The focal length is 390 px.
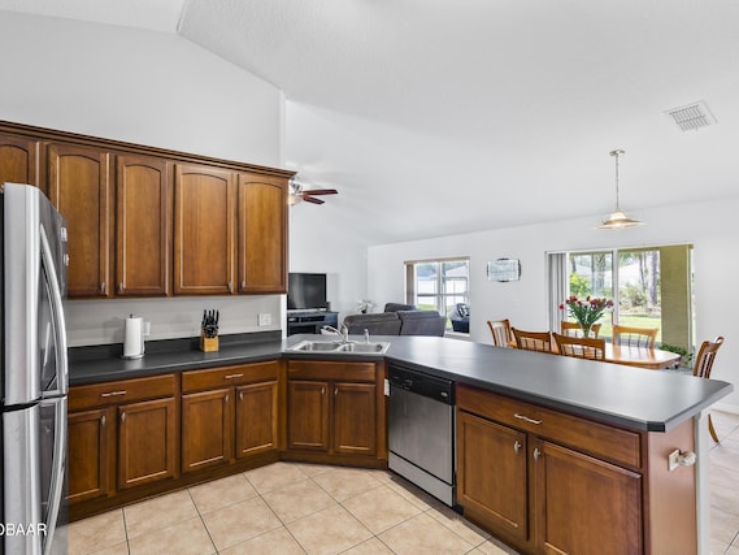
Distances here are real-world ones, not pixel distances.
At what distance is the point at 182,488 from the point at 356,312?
6727 millimetres

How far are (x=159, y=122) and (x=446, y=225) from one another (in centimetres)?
513

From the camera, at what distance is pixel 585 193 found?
4971 millimetres

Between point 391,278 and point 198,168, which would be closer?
point 198,168

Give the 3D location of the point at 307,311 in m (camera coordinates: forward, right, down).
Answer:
(8.35, -1.33, 0.72)

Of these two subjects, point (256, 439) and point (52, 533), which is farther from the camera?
point (256, 439)

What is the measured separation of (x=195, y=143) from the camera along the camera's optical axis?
3253mm

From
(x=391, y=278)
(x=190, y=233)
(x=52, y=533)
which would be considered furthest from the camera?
(x=391, y=278)

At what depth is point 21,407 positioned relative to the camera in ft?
3.81

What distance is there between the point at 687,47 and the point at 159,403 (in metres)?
4.11

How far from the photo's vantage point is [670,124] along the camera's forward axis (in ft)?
11.2

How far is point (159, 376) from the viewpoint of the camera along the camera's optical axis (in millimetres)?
2523

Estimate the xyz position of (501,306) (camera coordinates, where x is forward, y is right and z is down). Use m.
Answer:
(6.86, 2.27, 0.49)

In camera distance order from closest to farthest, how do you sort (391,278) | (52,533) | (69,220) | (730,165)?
(52,533) → (69,220) → (730,165) → (391,278)

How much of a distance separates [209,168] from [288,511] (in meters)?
2.49

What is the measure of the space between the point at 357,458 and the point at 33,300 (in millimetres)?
2360

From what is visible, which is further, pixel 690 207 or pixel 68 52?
pixel 690 207

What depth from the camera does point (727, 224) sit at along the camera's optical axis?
4.45 meters

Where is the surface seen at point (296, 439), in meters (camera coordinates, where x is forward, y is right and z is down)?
(3.01, -0.56, 1.24)

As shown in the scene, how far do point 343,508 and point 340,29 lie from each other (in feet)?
10.8

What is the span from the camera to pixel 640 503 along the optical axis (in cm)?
161

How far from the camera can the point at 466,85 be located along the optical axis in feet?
11.0

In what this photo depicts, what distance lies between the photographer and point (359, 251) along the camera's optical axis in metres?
9.57
